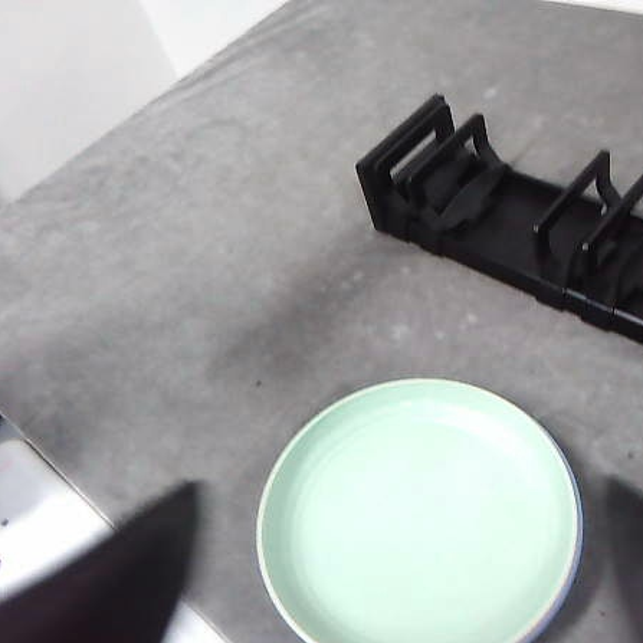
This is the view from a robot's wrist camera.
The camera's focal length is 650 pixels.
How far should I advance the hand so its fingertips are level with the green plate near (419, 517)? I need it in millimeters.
266 millimeters.
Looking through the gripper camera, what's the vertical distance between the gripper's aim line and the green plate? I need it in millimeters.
Moving 199 millimeters down aligns it.
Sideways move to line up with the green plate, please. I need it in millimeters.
Around 13 millimeters right.
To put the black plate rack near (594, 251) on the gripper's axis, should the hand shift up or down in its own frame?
It's down in the gripper's frame.
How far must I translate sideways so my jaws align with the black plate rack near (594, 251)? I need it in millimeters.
143 millimeters right, roughly.
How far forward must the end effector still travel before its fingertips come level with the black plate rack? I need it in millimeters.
364 millimeters ahead.
